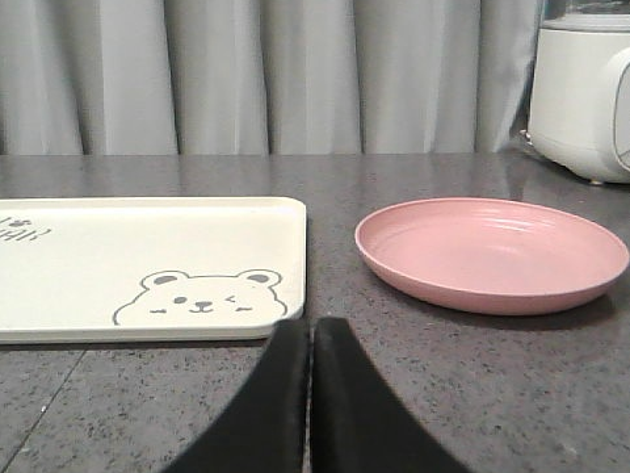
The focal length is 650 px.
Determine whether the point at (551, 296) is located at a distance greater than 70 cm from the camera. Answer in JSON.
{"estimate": false}

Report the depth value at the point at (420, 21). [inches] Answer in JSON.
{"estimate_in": 33.0}

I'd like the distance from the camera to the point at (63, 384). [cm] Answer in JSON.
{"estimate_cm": 36.9}

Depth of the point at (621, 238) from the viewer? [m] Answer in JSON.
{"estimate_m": 0.570}

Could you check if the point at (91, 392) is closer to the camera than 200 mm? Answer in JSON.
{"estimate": false}

